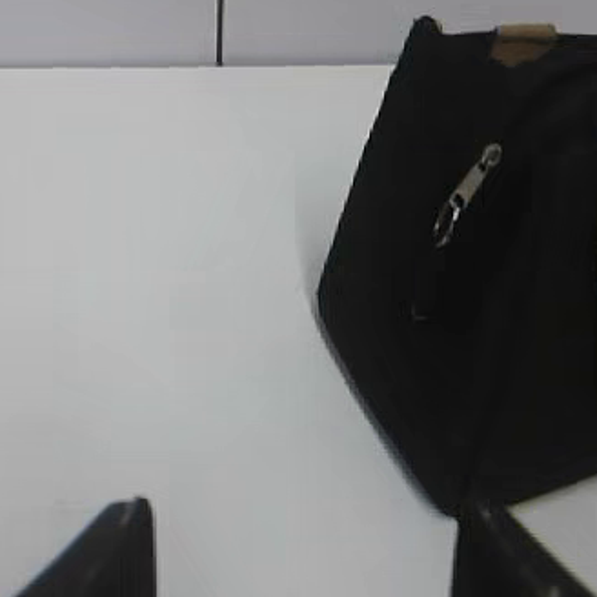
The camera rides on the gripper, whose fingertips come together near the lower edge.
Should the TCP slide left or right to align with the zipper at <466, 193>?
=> right
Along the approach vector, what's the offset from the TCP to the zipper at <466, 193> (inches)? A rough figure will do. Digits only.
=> 9
